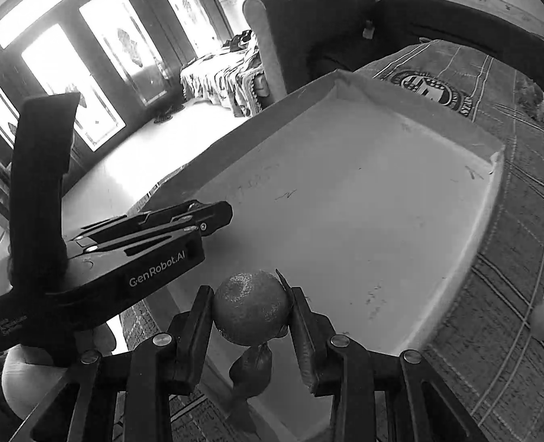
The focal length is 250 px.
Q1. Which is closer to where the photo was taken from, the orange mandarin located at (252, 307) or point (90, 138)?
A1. orange mandarin located at (252, 307)

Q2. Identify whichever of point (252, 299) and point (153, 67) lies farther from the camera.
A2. point (153, 67)

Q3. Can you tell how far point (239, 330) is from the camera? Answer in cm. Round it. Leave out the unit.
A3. 9

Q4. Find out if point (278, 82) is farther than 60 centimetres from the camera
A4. Yes.

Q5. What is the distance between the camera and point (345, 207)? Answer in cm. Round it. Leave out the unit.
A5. 20

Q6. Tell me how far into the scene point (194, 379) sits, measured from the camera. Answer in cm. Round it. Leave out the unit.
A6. 6

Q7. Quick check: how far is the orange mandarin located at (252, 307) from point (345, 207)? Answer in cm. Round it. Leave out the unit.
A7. 13

